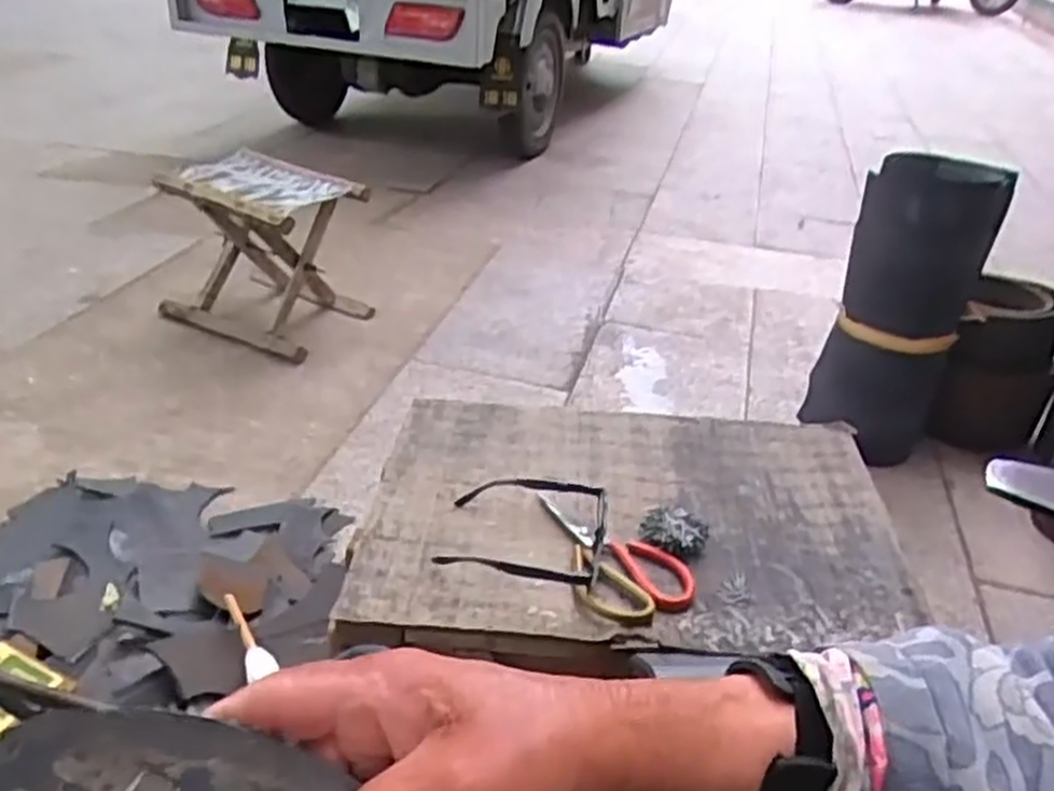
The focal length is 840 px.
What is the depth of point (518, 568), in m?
0.746
